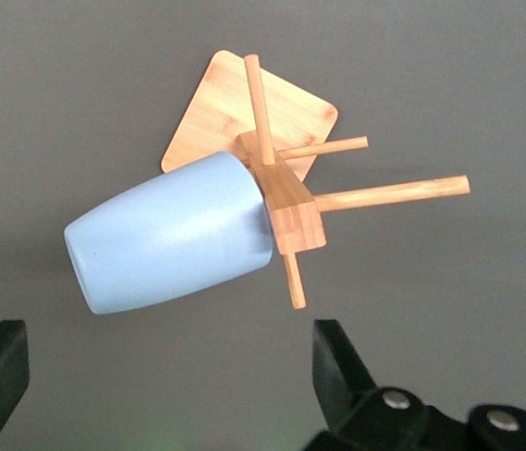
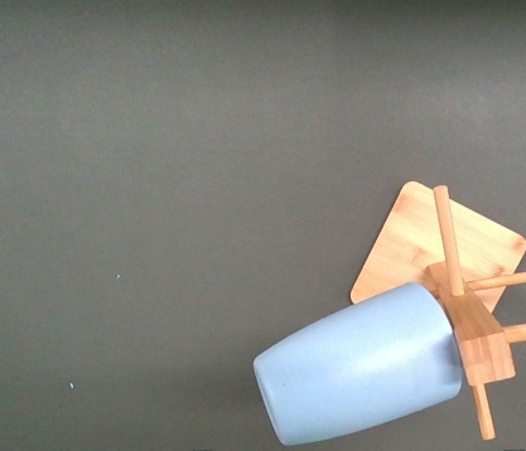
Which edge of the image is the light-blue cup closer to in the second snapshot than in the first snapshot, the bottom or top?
bottom

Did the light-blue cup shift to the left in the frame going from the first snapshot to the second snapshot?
no

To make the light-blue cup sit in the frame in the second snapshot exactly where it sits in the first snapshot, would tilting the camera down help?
yes

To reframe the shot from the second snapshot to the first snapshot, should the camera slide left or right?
right

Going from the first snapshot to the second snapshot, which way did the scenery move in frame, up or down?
down

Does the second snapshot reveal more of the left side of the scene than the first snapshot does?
yes

